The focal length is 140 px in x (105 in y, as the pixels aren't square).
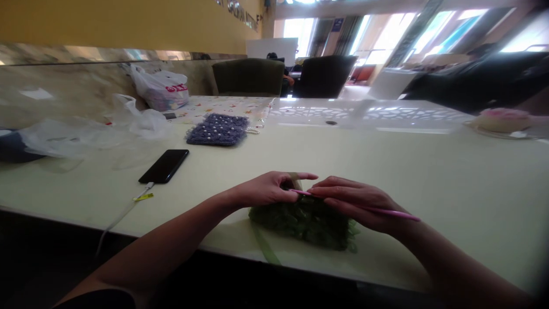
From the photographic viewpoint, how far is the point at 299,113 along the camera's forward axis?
17.674 feet

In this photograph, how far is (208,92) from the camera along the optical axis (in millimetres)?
1526

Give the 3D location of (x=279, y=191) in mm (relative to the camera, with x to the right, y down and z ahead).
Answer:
(7, 75, 207)

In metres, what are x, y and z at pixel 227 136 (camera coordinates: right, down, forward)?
(-0.172, -0.084, 0.477)

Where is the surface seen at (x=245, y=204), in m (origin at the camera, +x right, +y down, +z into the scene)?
(-0.045, 0.099, 0.197)

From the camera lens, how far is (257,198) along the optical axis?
19.6 centimetres

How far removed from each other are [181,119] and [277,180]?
0.758 meters

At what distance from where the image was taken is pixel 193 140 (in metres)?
0.475

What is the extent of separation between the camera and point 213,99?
41.65 inches

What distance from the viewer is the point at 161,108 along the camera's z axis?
75.8cm

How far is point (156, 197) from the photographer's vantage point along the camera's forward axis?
291mm

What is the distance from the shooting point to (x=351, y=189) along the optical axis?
0.630 feet

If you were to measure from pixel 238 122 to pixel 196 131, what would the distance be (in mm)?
191

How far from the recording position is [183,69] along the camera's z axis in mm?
1038

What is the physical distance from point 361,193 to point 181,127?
28.65 inches
